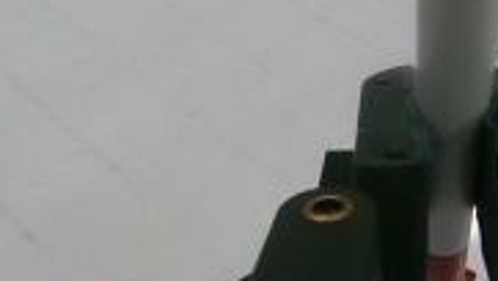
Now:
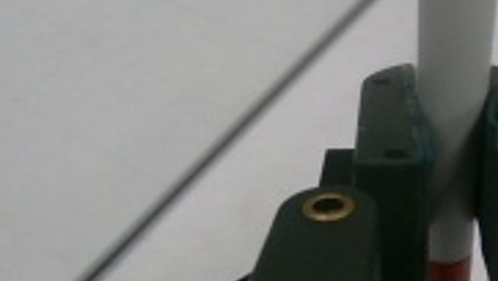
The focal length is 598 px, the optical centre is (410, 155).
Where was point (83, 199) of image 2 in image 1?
[248, 211]
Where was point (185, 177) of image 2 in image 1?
hidden
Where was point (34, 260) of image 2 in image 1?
[205, 265]
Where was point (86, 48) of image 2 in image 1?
[254, 64]
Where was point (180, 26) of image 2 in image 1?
[338, 46]
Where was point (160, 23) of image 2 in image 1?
[320, 42]
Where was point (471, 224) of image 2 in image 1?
on the gripper
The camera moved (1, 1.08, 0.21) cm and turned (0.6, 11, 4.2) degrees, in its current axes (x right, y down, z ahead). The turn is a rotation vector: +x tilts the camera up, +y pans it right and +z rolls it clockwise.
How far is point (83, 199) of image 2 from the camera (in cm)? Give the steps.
Match in image 1: (248, 211)
Lens distortion: small
Corrected for the turn = (248, 211) rotated by (-0.6, -11, -4.2) degrees = (121, 239)
Parallax in y = 239 − 199 = 40 px
Pixels from centre = 239 − 155 = 84 px
Depth = (focal length × move down − pixels from centre × move ahead) / parallax = (598 × 1.08 − 84 × 0.21) / 40 = (645.84 − 17.64) / 40 = 628.2 / 40 = 15.7 cm
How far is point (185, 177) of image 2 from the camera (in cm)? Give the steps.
Match in image 1: hidden, so can't triangulate
Depth by eye ≈ 16.2 cm
